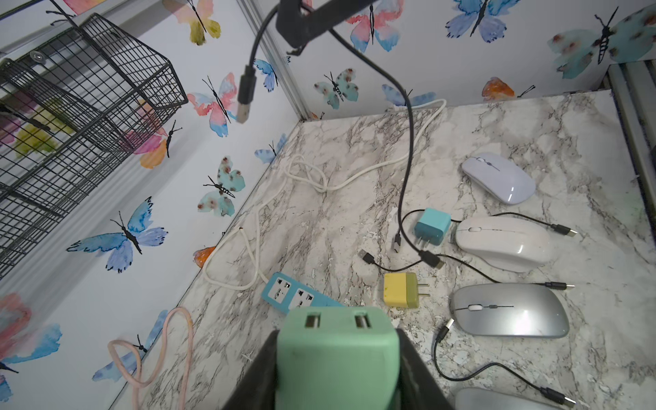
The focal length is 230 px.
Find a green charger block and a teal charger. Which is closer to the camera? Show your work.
Green charger block: at (337, 355), depth ≈ 7.0 cm
Teal charger: at (431, 228), depth ≈ 35.7 cm
Comparison: 7.0 < 35.7
Answer: green charger block
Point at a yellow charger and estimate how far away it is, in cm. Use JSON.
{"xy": [401, 294], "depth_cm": 31.6}
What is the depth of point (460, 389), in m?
0.260
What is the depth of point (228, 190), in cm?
60.8
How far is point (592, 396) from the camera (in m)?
0.223
